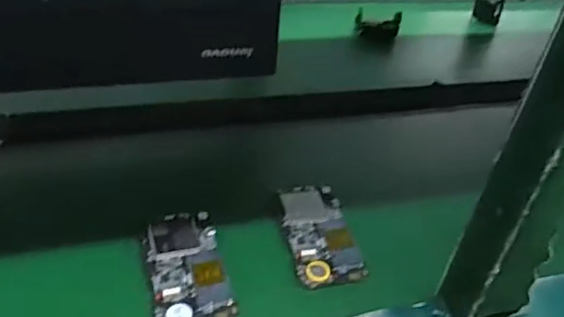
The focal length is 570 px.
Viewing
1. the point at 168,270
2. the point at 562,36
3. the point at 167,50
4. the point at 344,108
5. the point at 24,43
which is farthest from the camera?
the point at 344,108

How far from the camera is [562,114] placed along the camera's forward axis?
1.092 ft

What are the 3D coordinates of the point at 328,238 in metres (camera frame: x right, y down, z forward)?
(0.044, 0.076, 0.544)

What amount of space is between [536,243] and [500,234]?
0.082ft

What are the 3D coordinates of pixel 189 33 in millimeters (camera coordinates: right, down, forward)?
(-100, -135, 617)

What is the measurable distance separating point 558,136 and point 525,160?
3.2cm

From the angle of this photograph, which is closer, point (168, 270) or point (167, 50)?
point (168, 270)

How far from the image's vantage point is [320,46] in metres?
0.913

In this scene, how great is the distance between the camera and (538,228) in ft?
1.269

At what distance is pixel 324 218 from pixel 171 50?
243 millimetres

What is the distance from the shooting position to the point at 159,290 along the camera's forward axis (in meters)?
0.480

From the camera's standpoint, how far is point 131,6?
586 mm

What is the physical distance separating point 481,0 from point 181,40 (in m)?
0.643

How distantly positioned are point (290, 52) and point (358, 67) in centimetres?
11.7

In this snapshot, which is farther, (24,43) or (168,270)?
(24,43)

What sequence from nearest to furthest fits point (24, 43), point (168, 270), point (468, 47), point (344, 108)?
point (168, 270)
point (24, 43)
point (344, 108)
point (468, 47)

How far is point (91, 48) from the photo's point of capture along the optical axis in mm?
587

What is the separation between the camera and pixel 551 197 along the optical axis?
1.214 ft

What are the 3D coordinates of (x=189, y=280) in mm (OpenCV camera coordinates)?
(-78, 102, 490)

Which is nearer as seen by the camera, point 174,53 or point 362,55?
point 174,53

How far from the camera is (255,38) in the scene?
0.635m

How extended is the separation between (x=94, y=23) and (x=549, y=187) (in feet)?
1.467

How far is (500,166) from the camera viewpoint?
39.0cm
